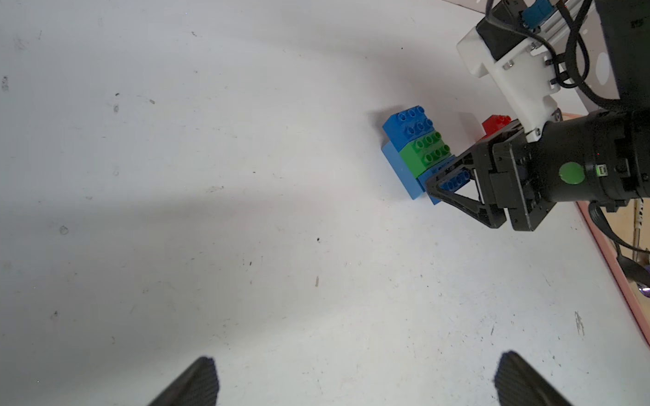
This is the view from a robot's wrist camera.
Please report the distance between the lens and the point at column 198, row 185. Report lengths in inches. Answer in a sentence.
Measured from the camera, the point at column 198, row 185 is 10 in away.
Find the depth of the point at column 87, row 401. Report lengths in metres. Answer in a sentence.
The camera sees the point at column 87, row 401 at a depth of 0.19 m.
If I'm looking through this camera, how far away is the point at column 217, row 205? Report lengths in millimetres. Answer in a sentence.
From the viewpoint of this photo, the point at column 217, row 205 is 251 mm away.
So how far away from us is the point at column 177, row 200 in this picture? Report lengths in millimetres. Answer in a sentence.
Along the camera's viewing axis, the point at column 177, row 200 is 243 mm out.
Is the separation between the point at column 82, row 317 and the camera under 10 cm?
No.
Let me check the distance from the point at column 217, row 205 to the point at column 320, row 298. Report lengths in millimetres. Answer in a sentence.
In the real scene, the point at column 217, row 205 and the point at column 320, row 298 are separated by 106 mm, point to point.
